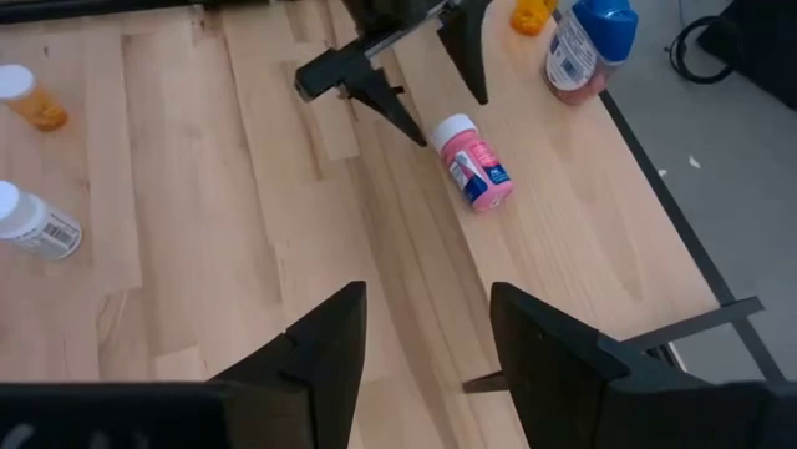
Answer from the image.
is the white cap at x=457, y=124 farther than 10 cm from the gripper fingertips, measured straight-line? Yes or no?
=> Yes
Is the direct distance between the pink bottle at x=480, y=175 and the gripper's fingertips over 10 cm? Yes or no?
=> Yes
